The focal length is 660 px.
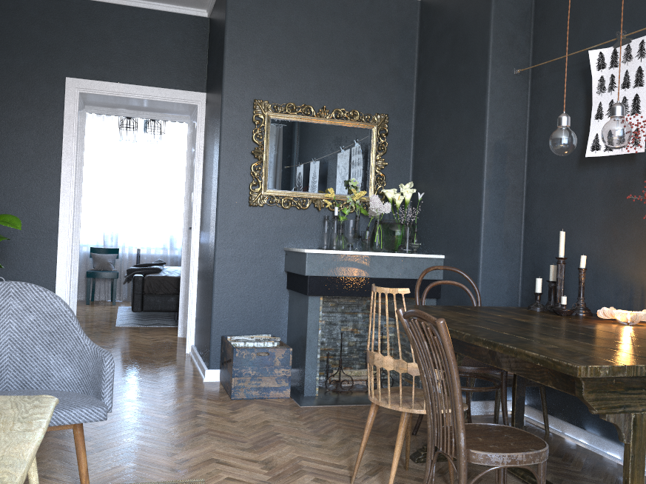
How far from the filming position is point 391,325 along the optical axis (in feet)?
16.5

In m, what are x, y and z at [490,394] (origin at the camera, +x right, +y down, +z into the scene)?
(1.05, 0.96, 4.09)

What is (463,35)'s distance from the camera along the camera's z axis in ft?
14.4

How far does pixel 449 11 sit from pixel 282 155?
1562 mm

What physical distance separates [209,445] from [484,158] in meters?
2.33

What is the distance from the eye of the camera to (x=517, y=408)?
325 cm

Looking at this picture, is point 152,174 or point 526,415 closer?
point 526,415

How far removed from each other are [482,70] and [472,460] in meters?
2.82

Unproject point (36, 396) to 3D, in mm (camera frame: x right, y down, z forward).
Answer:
(-807, 435, 1867)

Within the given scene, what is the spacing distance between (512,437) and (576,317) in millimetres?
1042

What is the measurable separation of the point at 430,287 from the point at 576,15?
178 cm

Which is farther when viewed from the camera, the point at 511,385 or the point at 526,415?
the point at 526,415

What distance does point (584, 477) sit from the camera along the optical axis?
2973mm

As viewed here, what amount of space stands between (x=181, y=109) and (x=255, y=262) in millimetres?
2243

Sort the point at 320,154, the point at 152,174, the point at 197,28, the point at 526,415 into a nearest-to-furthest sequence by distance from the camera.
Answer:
the point at 526,415, the point at 320,154, the point at 197,28, the point at 152,174

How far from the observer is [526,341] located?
213 cm

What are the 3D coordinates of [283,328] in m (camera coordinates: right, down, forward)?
(-0.29, 0.63, 4.84)

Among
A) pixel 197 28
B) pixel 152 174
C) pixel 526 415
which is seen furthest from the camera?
pixel 152 174

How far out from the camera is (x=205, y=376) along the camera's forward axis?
466 cm

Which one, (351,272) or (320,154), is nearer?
(351,272)

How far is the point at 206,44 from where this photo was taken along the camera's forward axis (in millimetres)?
5780

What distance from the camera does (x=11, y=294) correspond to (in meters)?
2.54

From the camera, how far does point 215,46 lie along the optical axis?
5.21m
